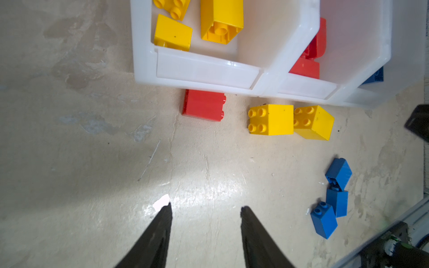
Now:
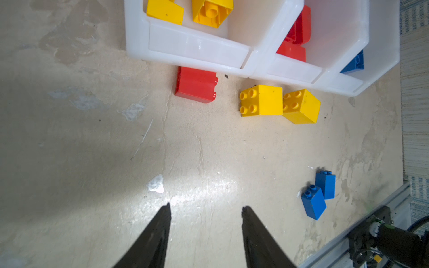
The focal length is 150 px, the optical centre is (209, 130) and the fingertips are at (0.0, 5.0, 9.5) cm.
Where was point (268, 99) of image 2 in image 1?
[278, 119]
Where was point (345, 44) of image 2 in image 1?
[364, 60]
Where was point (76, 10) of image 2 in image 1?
[86, 35]
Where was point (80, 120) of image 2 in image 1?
[90, 144]
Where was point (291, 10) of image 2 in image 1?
[305, 33]
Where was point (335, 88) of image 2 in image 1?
[351, 102]
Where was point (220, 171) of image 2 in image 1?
[226, 190]
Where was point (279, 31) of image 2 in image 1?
[291, 53]
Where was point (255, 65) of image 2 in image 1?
[265, 86]
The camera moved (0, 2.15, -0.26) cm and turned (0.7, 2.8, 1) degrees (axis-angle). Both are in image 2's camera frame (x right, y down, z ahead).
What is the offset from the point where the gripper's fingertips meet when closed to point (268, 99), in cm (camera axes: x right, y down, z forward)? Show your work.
Match in image 1: (278, 119)
Lens distortion: small, but non-square pixels can throw off triangulation
Depth by eye ≈ 16.8 cm
Right of the camera ≈ 6.6 cm
Down from the camera ≈ -3.2 cm
Offset = (right, down, depth) − fingertips = (6.6, -3.2, 16.8) − (0.0, 5.0, 9.5) = (6.6, -8.2, 7.3) cm
Is that point where the fingertips would close? no
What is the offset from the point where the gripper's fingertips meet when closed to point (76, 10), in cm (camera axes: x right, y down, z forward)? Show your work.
Match in image 1: (86, 35)
Lens distortion: small
With the camera's turn undone = (86, 35) rotated by (-0.7, -2.8, -1) degrees = (73, 36)
Disparity in y = 36 − 10 = 26 px
Pixels from centre = 36 − 130 = -94 px
Depth = (focal length × move down − pixels from centre × move ahead) / disparity = (150 × 2.15 − (-94) × (-0.26)) / 26 = (322.5 − 24.44) / 26 = 298.06 / 26 = 11.5 cm
Right of the camera ≈ -10.2 cm
Down from the camera ≈ -8.7 cm
Offset = (right, down, depth) − fingertips = (-10.2, -8.7, 11.5) − (0.0, 5.0, 9.5) = (-10.2, -13.7, 2.0) cm
Is that point where the fingertips would close? no
